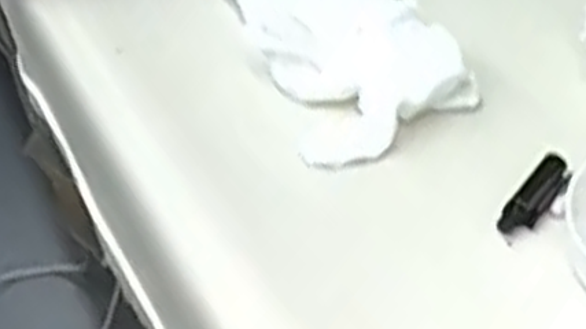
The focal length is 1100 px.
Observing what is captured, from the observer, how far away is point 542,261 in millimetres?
432

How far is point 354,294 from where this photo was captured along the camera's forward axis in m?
0.453

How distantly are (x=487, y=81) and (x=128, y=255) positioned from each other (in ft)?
0.645

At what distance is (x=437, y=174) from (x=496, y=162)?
0.026 m

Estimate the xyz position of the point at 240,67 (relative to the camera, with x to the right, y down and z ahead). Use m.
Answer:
(-0.026, -0.049, 0.570)

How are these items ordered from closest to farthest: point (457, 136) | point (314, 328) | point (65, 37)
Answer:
point (314, 328), point (457, 136), point (65, 37)

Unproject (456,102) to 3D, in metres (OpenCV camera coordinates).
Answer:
(0.077, -0.029, 0.513)

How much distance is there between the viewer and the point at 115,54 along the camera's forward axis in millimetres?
604

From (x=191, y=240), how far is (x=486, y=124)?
5.72 inches

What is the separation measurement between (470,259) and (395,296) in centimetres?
3.4

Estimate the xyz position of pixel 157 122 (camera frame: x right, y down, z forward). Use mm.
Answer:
(-66, -20, 542)

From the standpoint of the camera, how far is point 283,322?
1.490 ft

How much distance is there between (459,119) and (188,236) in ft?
0.443

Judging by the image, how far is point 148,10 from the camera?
641mm

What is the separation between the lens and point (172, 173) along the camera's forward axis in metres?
0.520

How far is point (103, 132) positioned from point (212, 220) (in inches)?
4.05

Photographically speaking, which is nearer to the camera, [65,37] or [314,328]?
[314,328]

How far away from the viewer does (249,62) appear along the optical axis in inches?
22.42

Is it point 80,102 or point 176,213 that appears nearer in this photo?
point 176,213

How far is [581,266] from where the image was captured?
1.330 ft

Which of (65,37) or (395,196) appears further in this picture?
(65,37)

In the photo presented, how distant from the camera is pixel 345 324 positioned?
1.466 ft

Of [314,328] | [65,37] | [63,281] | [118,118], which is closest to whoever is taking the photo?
[314,328]
